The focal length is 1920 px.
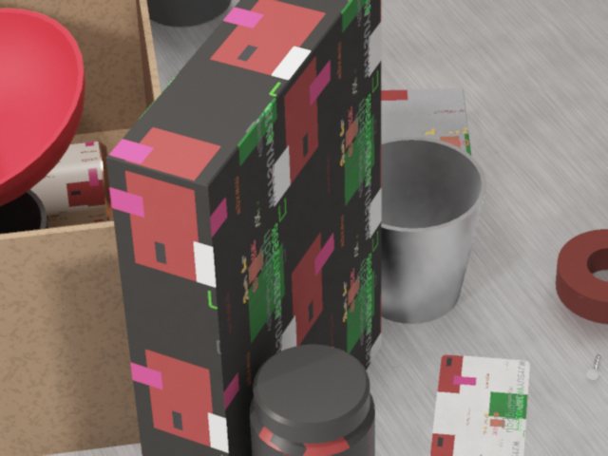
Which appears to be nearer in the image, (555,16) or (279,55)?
(279,55)

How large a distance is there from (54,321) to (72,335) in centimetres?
1.5

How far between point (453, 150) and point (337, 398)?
0.280 m

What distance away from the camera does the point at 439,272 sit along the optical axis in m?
1.168

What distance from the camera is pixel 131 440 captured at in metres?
1.130

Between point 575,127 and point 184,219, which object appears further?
point 575,127

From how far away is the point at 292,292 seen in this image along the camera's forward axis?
1.011 metres

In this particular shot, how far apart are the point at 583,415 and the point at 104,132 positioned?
412 millimetres

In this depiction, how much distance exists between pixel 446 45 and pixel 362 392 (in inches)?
20.39

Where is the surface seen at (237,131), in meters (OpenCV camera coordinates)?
(-0.031, -0.045, 0.898)

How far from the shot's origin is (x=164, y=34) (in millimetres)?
1443

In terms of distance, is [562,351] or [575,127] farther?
[575,127]

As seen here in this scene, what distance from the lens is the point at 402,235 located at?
3.732ft

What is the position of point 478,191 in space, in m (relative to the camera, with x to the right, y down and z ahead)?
(0.106, -0.022, 1.174)

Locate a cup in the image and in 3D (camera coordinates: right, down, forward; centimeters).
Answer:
(425, 200), at (7.7, -1.7, 122.1)

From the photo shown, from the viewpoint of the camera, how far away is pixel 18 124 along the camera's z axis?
1.153m

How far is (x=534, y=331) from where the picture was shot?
119.5 cm

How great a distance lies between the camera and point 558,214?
4.191 feet
